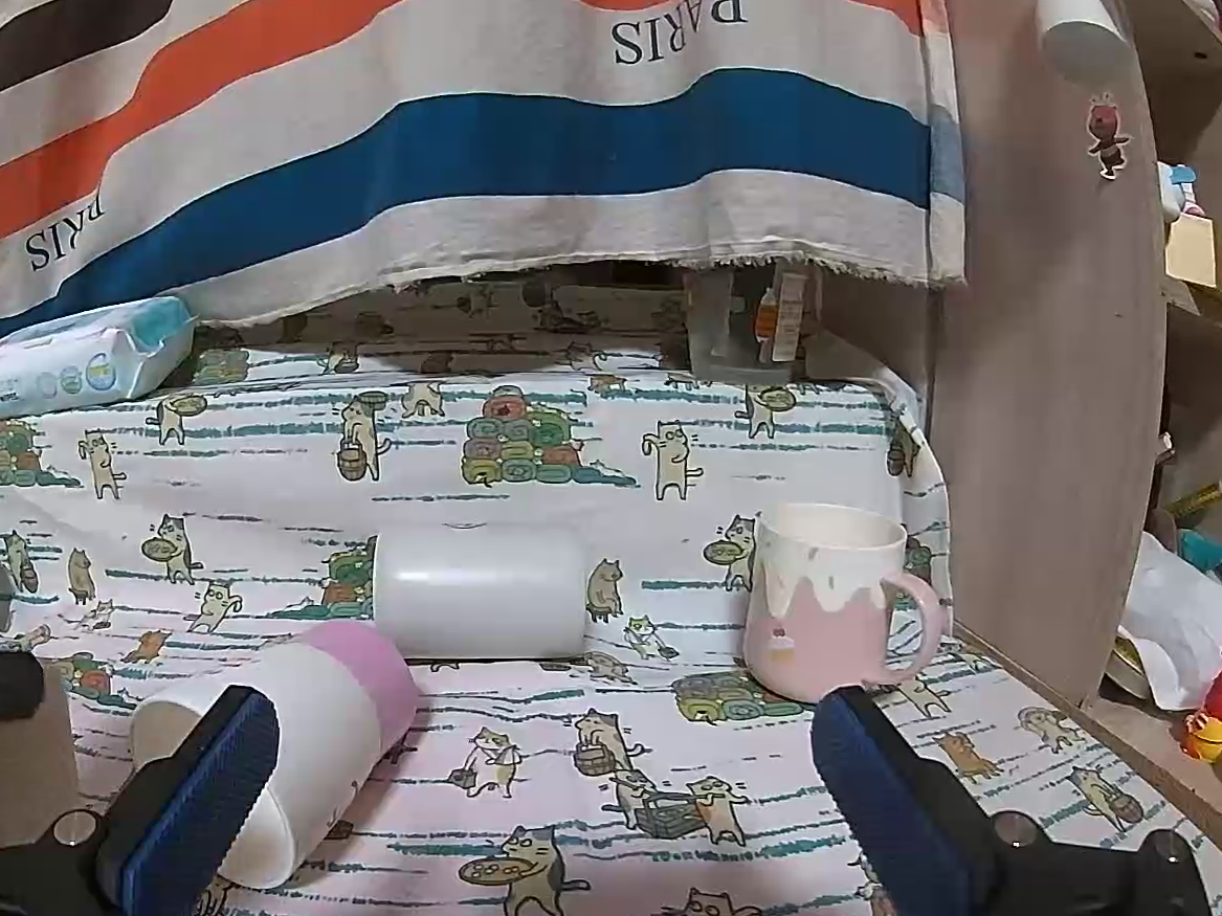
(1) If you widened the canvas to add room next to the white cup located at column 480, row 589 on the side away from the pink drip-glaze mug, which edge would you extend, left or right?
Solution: left
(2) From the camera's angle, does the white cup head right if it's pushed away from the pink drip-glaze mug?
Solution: no
